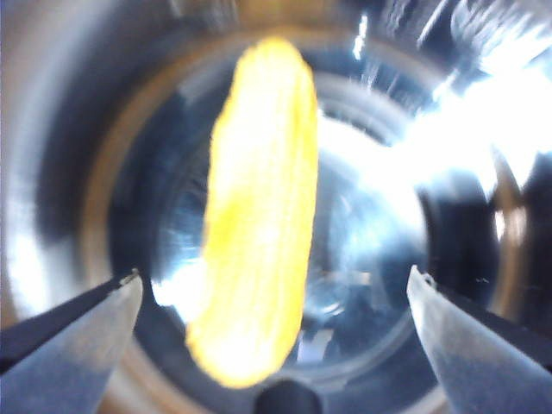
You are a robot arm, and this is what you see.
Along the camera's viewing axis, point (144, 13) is 6 inches out.
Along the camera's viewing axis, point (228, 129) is 7 inches out.
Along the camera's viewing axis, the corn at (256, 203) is 6 inches out.
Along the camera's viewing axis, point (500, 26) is 7 inches out.
